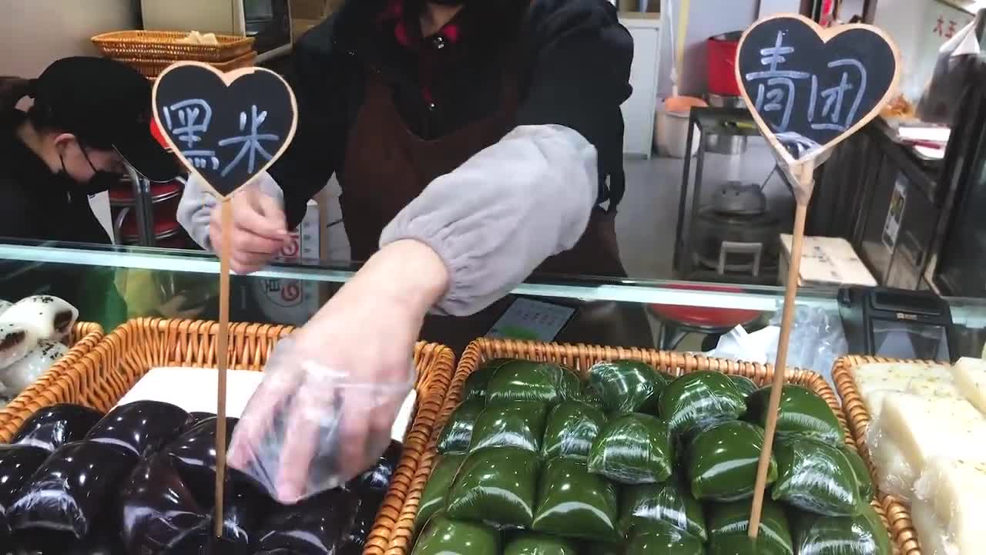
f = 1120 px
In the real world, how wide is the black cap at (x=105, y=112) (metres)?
0.149 metres
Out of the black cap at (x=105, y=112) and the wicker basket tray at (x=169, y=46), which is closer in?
the black cap
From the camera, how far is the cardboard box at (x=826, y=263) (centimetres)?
226.8 centimetres
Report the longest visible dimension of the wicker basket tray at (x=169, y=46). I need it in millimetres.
335 millimetres
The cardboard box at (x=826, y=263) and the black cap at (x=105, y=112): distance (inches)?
55.3 inches
